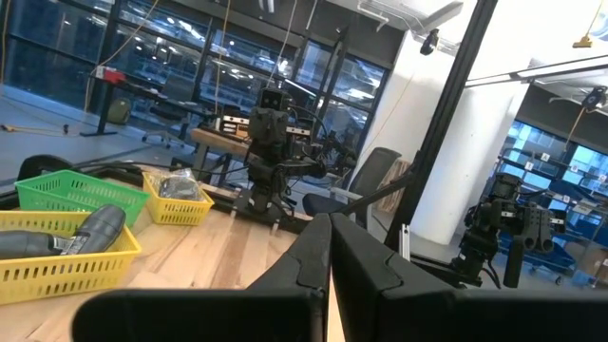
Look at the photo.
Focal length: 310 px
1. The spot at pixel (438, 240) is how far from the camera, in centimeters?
415.5 centimeters
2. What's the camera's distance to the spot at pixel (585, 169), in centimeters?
414.8 centimeters
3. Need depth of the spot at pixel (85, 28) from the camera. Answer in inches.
158.2 inches
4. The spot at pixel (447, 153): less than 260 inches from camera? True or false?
true
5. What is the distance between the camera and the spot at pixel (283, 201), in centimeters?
79.0 centimeters
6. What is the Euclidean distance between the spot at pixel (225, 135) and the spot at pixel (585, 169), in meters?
4.813 meters
